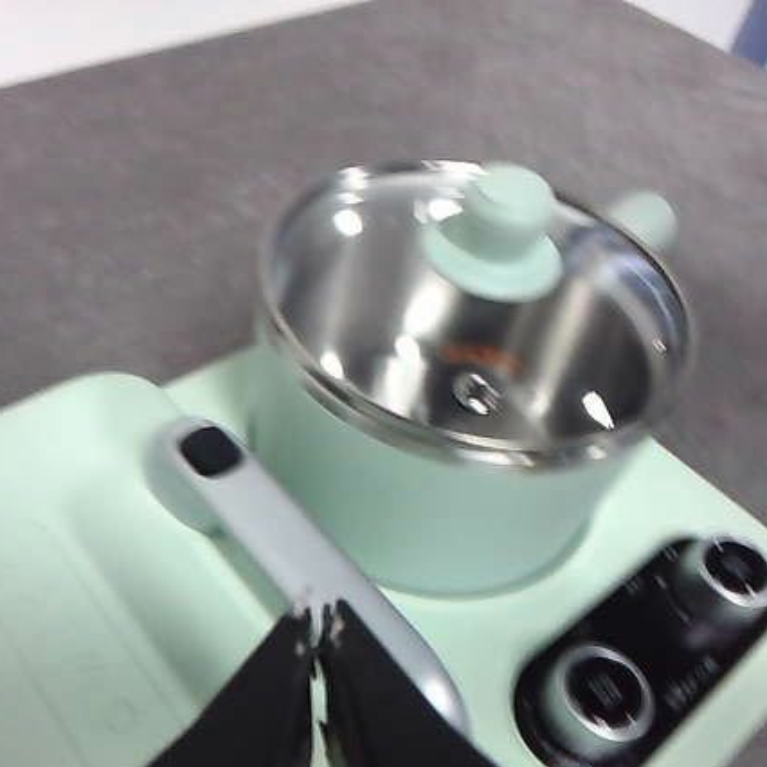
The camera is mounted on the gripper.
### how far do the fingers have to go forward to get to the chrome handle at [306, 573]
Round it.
about 10 centimetres

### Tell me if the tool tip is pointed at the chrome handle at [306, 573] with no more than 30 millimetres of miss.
no

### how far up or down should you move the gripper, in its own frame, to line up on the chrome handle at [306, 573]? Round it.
5 centimetres down

